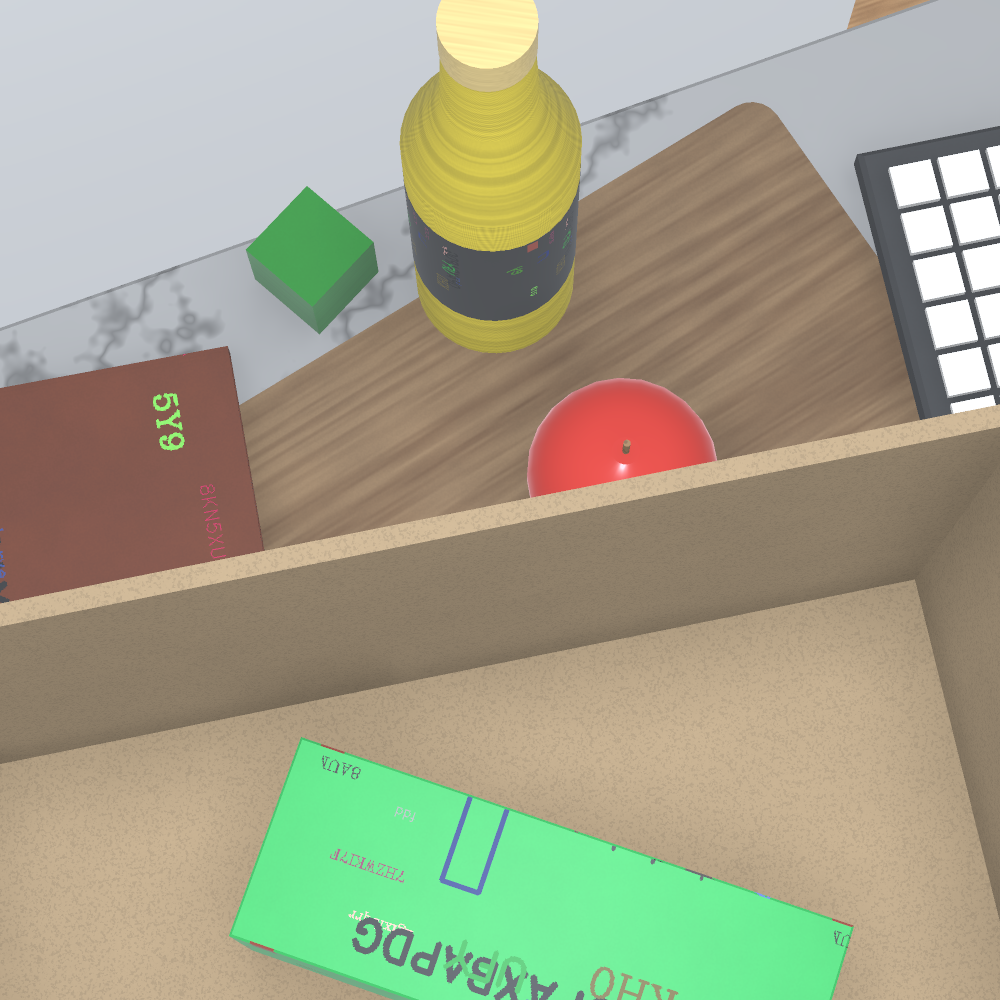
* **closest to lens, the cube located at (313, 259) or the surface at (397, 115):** The cube located at (313, 259)
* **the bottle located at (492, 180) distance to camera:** 79.5 cm
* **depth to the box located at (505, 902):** 82.3 cm
